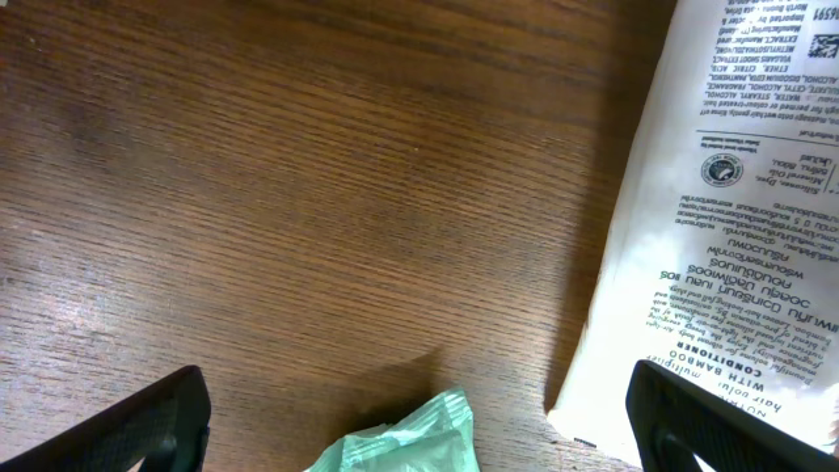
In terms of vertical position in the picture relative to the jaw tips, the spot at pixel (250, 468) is further down.
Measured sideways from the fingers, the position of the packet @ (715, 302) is 74 mm to the right.
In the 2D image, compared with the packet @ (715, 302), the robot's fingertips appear lower.
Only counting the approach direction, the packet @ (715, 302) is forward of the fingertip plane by 16 mm.
